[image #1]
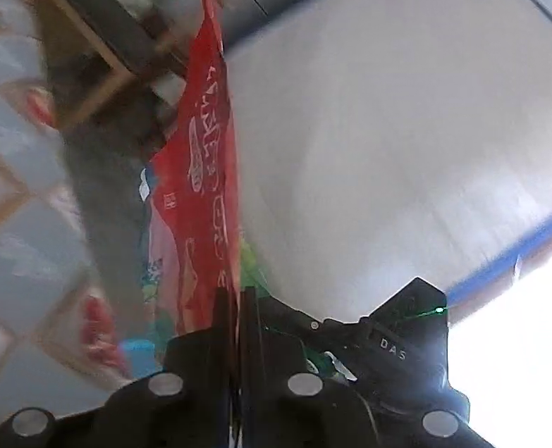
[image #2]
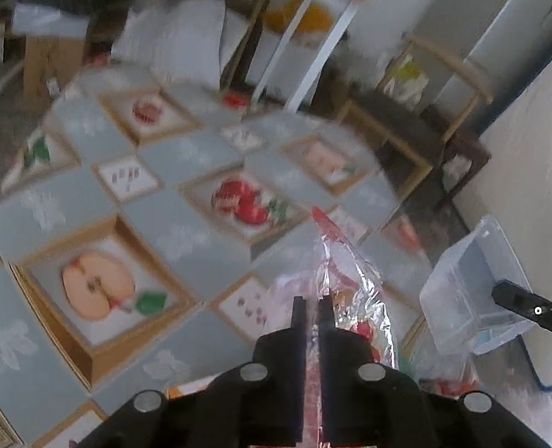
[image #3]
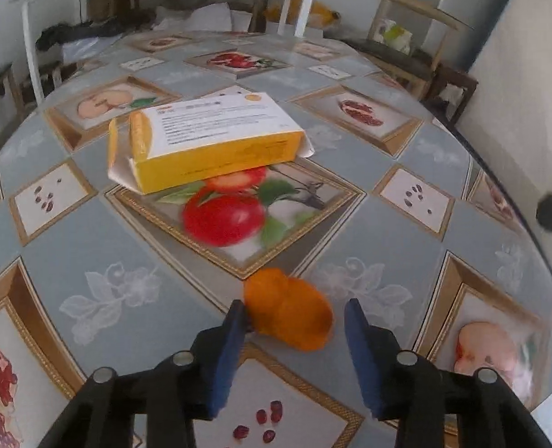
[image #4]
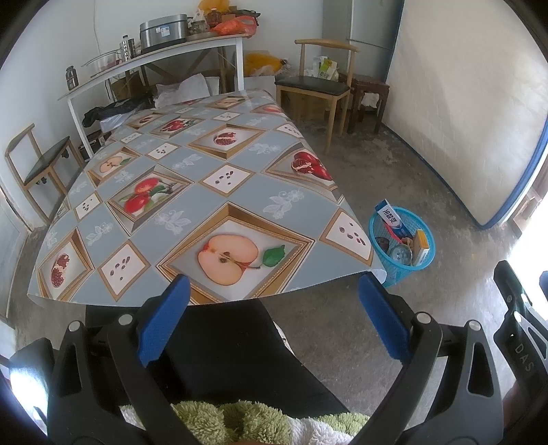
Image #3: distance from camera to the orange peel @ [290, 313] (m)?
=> 0.1
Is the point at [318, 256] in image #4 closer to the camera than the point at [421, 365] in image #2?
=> Yes.
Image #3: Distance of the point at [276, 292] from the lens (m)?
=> 0.1
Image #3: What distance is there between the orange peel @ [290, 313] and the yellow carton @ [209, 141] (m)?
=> 0.1
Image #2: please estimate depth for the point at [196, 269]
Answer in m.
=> 0.3
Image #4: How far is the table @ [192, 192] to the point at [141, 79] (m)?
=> 2.2
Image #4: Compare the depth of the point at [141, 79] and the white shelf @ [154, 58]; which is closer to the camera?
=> white shelf @ [154, 58]
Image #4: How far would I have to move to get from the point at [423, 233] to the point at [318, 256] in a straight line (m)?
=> 0.6
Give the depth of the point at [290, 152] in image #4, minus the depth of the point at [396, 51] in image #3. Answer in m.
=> -0.7
